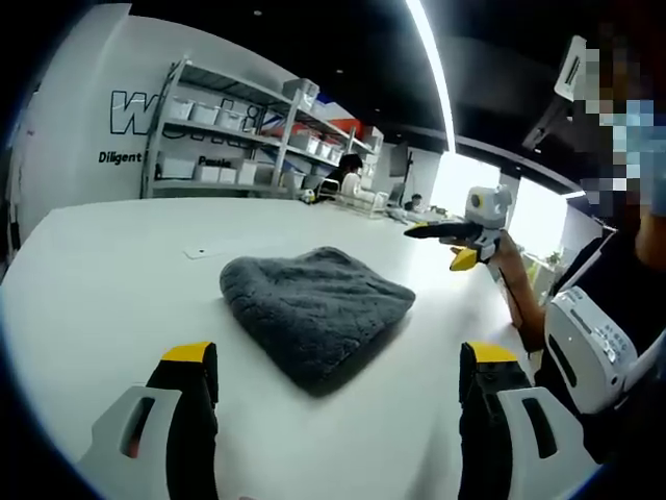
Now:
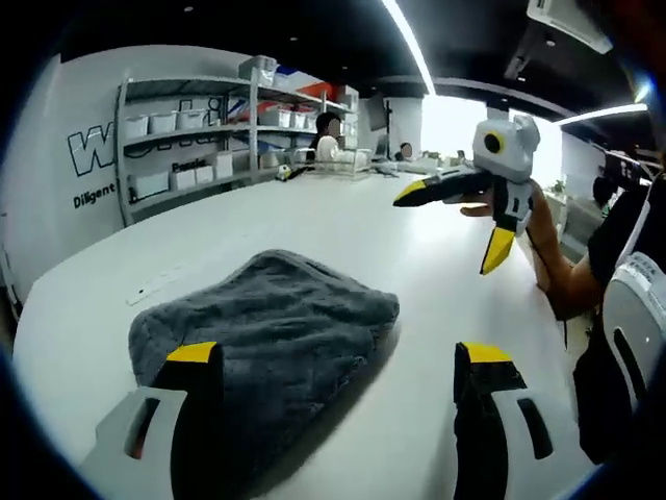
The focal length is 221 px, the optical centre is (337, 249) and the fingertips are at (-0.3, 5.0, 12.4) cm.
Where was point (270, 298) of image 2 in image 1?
[337, 273]
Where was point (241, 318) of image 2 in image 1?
[319, 279]
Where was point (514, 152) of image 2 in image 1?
[490, 207]
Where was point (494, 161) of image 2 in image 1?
[476, 214]
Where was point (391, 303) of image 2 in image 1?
[412, 292]
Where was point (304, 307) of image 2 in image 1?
[360, 283]
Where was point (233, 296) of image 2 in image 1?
[312, 266]
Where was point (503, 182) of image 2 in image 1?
[480, 229]
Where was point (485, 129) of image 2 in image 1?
[474, 190]
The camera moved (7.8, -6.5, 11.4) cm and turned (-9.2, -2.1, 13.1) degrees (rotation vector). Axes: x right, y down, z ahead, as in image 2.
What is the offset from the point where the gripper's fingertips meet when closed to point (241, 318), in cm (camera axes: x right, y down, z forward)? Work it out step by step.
In image 1: (319, 279)
Lens distortion: too large to triangulate
Depth by eye: about 17.9 cm
Right of the camera: about -8.6 cm
Down from the camera: about 6.2 cm
Offset = (right, down, depth) - fingertips = (-8.6, 6.2, 17.9) - (-0.3, 5.0, 12.4) = (-8.3, 1.2, 5.5) cm
Between the fingers? no
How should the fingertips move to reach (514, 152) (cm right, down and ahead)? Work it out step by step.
In image 1: (490, 207)
Lens distortion: too large to triangulate
Depth by eye: about 16.2 cm
Right of the camera: about 19.0 cm
Down from the camera: about -10.4 cm
Offset = (right, down, depth) - fingertips = (19.0, -10.4, 16.2) - (-0.3, 5.0, 12.4) = (19.3, -15.4, 3.8) cm
Between the fingers? no
